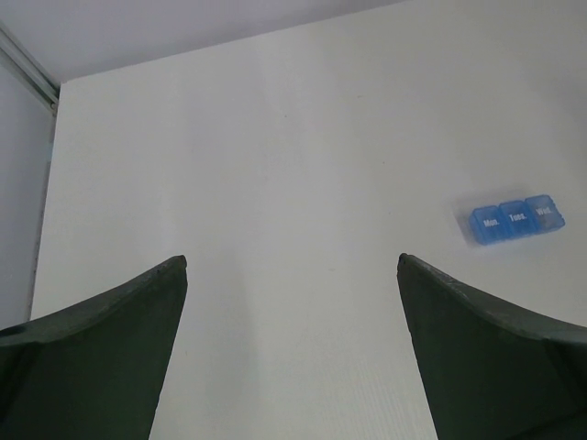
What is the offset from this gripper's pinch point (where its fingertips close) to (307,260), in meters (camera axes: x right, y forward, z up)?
(0.014, 0.252, -0.025)

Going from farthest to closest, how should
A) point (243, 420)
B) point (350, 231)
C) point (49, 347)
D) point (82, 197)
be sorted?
point (82, 197)
point (350, 231)
point (243, 420)
point (49, 347)

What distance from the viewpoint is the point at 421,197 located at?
0.418m

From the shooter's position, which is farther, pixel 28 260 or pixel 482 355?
pixel 28 260

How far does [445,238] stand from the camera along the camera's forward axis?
0.394 metres

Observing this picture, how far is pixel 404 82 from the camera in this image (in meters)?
0.497

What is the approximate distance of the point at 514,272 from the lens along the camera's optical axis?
1.213 ft

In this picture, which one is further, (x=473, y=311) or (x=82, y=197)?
(x=82, y=197)

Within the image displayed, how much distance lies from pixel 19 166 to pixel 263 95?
0.355m

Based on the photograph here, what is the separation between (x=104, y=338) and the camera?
90 mm

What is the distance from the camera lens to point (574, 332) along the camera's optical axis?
0.072m

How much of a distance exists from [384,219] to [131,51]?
1.573ft

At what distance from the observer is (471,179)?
0.422 m

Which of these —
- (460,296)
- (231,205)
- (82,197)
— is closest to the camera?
(460,296)

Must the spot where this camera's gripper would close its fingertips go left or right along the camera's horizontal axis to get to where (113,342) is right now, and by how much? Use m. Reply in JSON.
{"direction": "left", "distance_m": 0.047}

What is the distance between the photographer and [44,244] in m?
0.448

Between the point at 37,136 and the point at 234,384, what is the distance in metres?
0.484

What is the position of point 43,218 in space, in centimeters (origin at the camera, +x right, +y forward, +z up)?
(-35.6, 49.9, 0.6)

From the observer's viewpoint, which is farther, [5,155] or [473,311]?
[5,155]

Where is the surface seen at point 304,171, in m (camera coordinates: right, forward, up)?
(0.009, 0.451, 0.064)

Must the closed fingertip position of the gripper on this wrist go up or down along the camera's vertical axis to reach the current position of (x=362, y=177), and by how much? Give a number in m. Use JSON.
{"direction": "up", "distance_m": 0.073}

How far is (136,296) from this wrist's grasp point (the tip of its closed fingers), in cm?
6.3

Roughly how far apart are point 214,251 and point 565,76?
20.04 inches

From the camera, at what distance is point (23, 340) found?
0.072 meters

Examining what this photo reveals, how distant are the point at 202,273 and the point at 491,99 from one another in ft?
1.410

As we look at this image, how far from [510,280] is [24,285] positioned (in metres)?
0.571

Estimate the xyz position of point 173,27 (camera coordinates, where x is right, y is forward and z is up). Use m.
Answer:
(-0.189, 0.546, 0.301)
